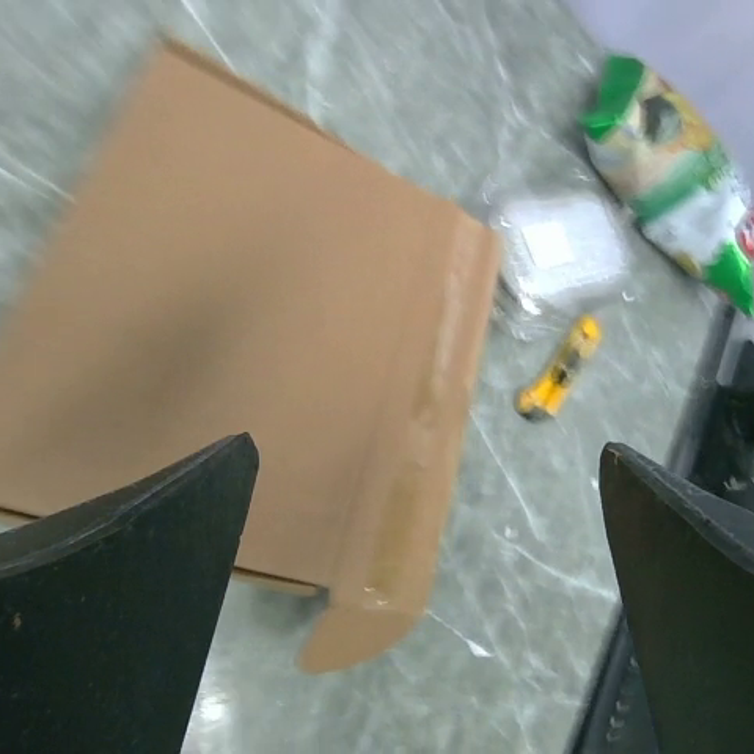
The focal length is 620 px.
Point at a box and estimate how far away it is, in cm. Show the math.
Location: (233, 347)
Edges: (38, 258), (454, 483)
Span in the image = sqrt((454 - 38)^2 + (483 - 258)^2) = 473 px
Real span ≈ 24.8 cm
Distance = focal length * real span / span in the image = 620 * 24.8 / 473 = 32.5 cm
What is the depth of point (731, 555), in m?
0.08
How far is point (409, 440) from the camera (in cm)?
36.2
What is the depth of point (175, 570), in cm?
10.7
